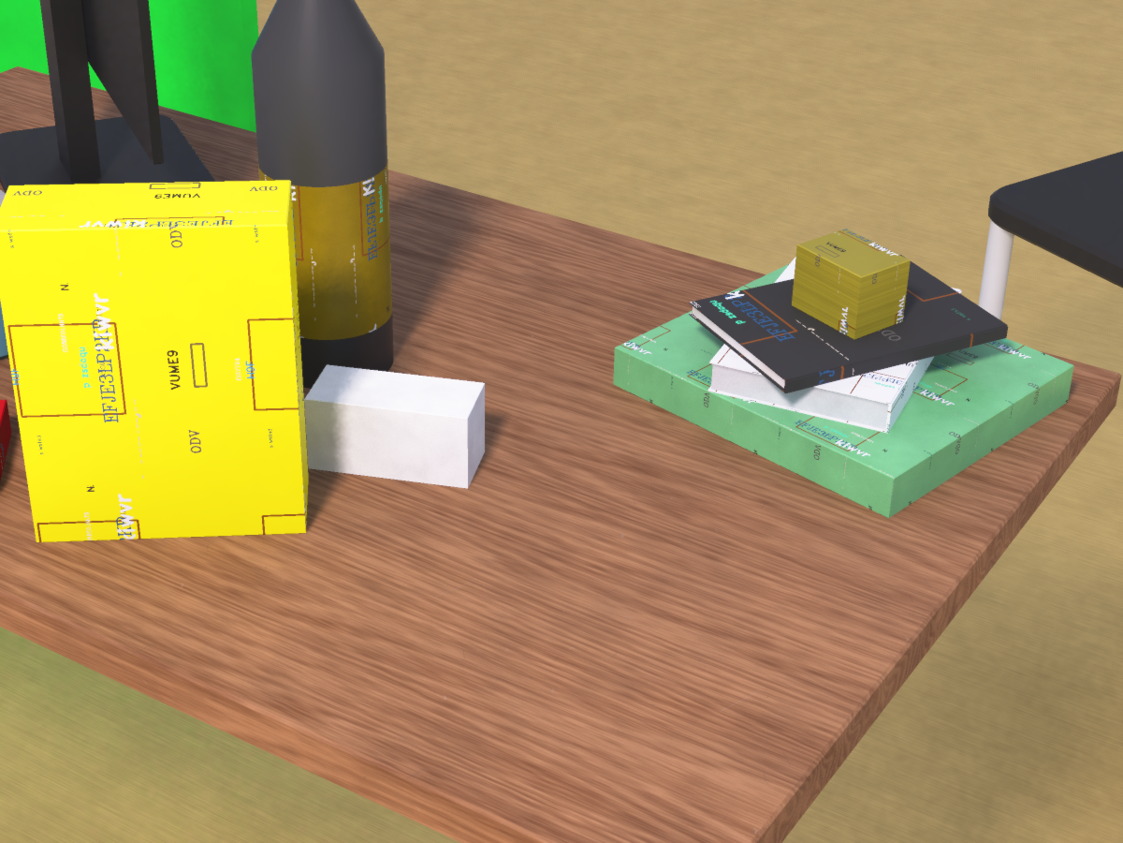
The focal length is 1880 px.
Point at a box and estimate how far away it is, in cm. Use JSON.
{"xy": [850, 283], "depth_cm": 126.2}
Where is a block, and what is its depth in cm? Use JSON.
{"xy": [395, 426], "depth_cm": 121.1}
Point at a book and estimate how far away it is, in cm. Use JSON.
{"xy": [831, 353], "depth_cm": 125.9}
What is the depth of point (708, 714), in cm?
103.2
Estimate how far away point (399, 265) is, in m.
1.508
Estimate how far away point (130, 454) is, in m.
1.136
